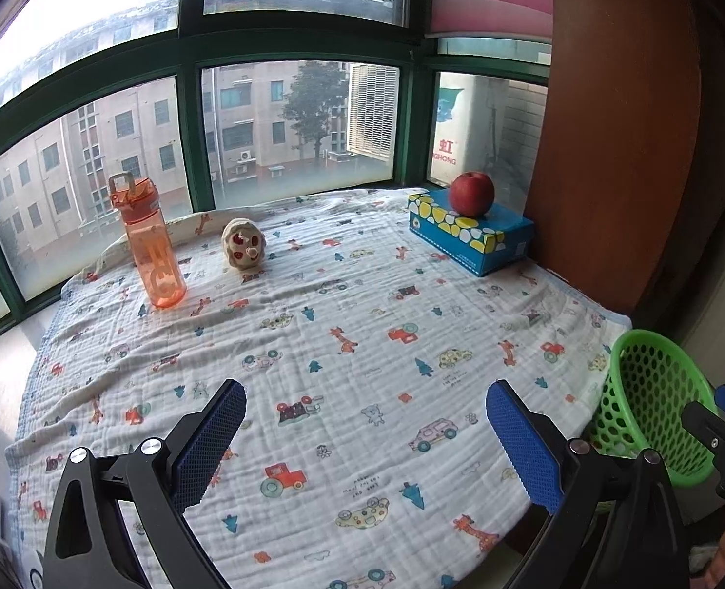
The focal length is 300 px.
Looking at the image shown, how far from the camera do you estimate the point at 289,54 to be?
1.647ft

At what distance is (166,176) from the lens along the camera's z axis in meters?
0.54

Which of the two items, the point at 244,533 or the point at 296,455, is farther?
the point at 296,455

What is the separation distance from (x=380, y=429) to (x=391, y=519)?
0.10 meters

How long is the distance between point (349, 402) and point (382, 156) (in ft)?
2.55

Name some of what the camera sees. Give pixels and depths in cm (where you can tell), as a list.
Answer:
- small round toy (244, 243): 48.3 cm
- patterned cloth (364, 324): 41.6 cm
- blue tissue box (471, 237): 48.4 cm
- brown wooden panel (622, 128)
- red apple (472, 193): 48.4 cm
- orange bottle (152, 246): 37.4 cm

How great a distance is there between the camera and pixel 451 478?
9.32 inches

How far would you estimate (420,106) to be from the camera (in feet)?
2.49

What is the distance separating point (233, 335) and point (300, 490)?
9.31 inches

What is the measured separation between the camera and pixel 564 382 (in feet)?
1.03

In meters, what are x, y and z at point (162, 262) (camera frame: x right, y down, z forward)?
(-0.315, -0.051, 0.396)

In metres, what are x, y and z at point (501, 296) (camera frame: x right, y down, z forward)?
(0.233, 0.002, 0.468)

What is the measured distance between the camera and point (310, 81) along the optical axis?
604 millimetres

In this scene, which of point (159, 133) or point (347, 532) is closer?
point (347, 532)

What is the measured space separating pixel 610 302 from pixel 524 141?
3.077 feet

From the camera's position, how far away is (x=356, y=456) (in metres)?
0.26

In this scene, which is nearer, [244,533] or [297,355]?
[244,533]

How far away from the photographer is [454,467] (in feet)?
0.81
